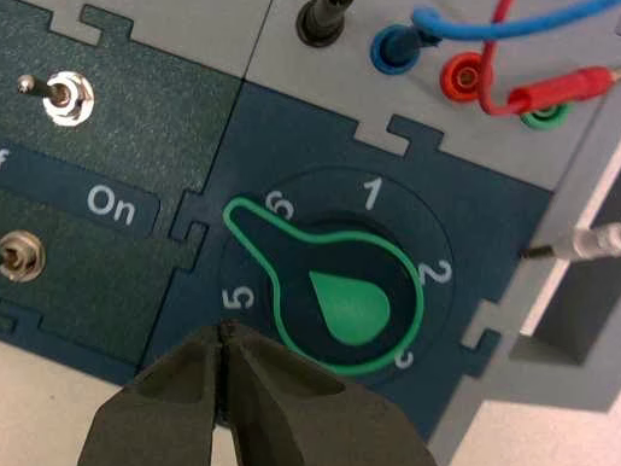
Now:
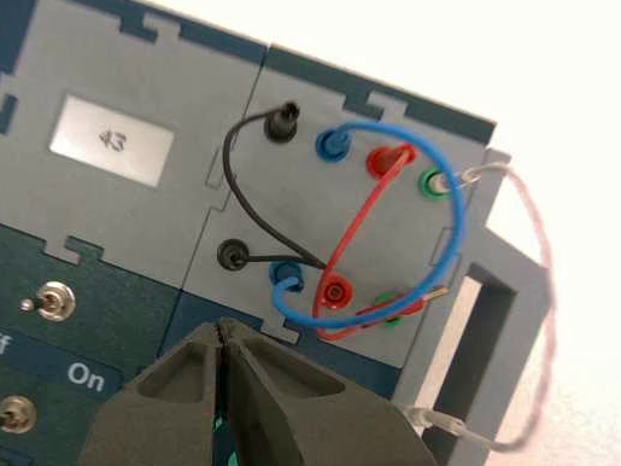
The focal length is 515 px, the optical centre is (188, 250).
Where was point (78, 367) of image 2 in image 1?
[101, 192]
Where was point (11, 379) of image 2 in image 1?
[12, 209]
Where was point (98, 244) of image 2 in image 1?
[126, 15]
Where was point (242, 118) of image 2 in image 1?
out of view
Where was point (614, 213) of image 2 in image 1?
out of view
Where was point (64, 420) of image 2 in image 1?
[83, 264]
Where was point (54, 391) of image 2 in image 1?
[69, 225]
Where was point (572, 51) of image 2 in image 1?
out of view
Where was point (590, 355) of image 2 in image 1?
out of view
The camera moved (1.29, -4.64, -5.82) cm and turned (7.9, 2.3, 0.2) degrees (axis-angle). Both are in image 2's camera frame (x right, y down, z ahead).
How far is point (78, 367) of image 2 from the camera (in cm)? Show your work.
Same point in image 1: (101, 192)
Lens distortion: small
Corrected for the turn = (101, 192) rotated by (-7.9, -2.3, -0.2) degrees = (80, 263)
Disparity in y = 263 − 367 = -104 px
Pixels from centre = 263 − 250 = 13 px
Depth = (focal length × move down − pixels from centre × move ahead) / disparity = (515 × (-4.64) − 13 × (-5.82)) / (-104) = (-2389.6 − (-75.66)) / (-104) = -2313.94 / (-104) = 22.2 cm
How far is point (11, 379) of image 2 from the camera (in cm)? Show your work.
Same point in image 1: (12, 209)
Lens distortion: small
Corrected for the turn = (12, 209) rotated by (-7.9, -2.3, -0.2) degrees = (-11, 281)
Disparity in y = 281 − 379 = -98 px
Pixels from centre = 281 − 250 = 31 px
Depth = (focal length × move down − pixels from centre × move ahead) / disparity = (515 × (-4.64) − 31 × (-5.82)) / (-98) = (-2389.6 − (-180.42)) / (-98) = -2209.18 / (-98) = 22.5 cm
